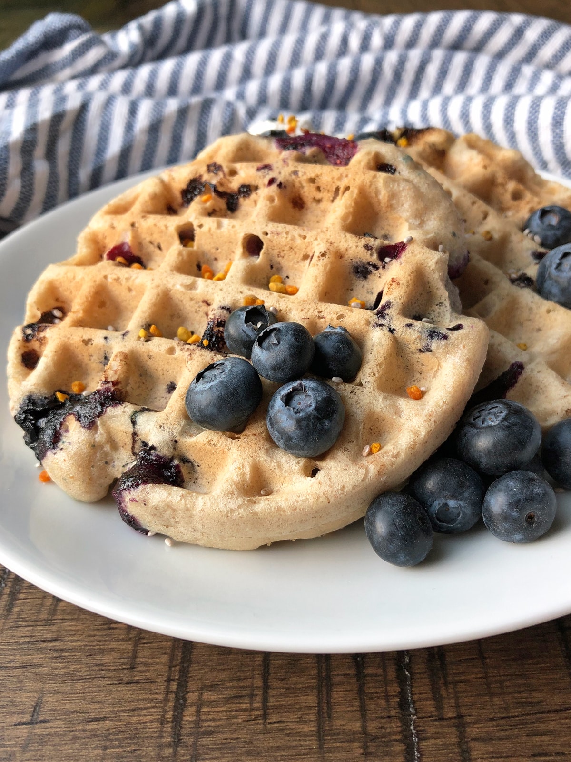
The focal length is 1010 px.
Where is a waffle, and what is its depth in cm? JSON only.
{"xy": [176, 295], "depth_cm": 22.6}
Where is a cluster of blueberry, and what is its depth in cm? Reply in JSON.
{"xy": [284, 365], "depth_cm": 19.5}
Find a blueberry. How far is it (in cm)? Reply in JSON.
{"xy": [498, 436], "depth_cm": 19.4}
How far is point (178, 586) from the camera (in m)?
0.193
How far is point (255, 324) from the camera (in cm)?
20.7
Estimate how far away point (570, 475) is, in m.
0.196
